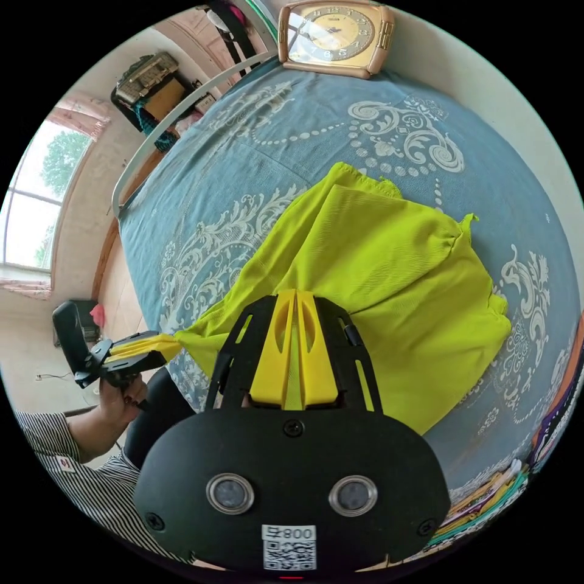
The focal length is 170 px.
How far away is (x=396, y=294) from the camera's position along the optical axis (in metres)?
0.145

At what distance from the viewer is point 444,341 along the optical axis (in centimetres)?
15.9

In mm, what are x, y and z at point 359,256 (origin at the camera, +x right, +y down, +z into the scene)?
(66, -41, 161)

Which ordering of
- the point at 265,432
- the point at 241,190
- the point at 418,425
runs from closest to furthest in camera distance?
the point at 265,432 → the point at 418,425 → the point at 241,190

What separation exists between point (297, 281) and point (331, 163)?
0.663ft

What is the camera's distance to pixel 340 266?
16.8cm

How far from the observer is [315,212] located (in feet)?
0.629

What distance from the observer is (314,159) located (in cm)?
22.4

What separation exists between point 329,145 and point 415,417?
0.438 meters

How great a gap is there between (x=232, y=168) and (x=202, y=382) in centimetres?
40.4

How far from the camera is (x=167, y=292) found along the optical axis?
0.946 ft

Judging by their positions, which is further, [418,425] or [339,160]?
[339,160]

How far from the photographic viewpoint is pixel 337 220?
0.165 metres

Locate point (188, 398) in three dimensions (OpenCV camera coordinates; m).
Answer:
(-0.207, 0.198, 0.260)

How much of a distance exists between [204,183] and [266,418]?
1.343 feet

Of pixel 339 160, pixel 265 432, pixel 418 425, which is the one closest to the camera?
pixel 265 432

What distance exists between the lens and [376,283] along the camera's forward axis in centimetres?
15.0

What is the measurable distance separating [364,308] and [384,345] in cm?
5.5

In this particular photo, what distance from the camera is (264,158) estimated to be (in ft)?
0.821

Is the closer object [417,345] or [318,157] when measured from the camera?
[417,345]

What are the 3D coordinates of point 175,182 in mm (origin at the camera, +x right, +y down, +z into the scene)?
(-306, -295, 317)

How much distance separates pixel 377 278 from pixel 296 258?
87 millimetres

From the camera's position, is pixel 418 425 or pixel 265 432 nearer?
pixel 265 432
